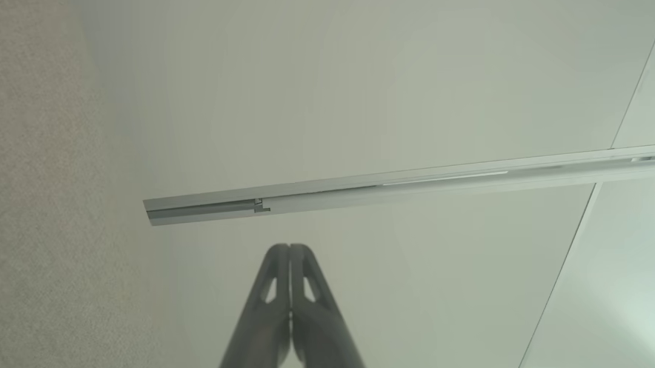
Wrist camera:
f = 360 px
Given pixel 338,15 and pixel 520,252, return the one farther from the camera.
pixel 520,252

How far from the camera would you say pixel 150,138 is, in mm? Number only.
558

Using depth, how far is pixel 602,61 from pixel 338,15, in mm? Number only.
408

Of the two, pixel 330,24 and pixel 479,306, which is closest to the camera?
pixel 330,24

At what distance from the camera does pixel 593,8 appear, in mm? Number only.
545

